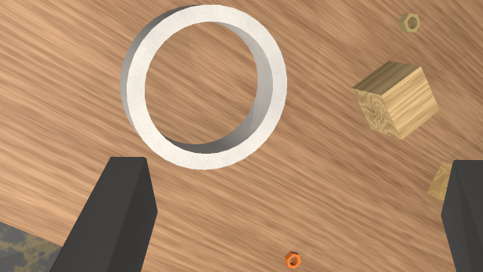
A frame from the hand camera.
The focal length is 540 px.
Ignoring sideways offset, the nut @ (289, 257) is ahead of the fingertips along the tool axis by six inches.
The approach depth from the fingertips to the nut @ (414, 22) is about eleven inches.
Aligning the TCP with the roll of tape @ (258, 113) requires a shift to the left.
